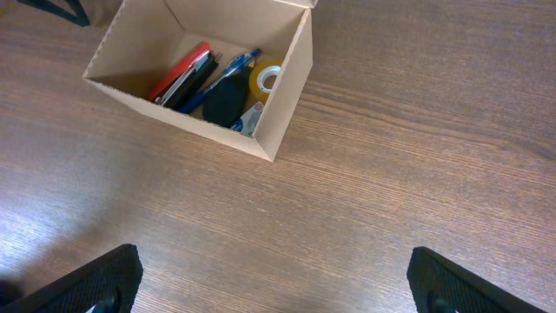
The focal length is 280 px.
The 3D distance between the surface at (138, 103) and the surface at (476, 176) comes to 14 inches.
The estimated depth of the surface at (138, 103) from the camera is 11 inches.
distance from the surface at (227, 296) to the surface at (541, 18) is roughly 19 inches
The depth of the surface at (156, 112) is 12 inches.
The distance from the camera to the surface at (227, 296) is 12 inches.
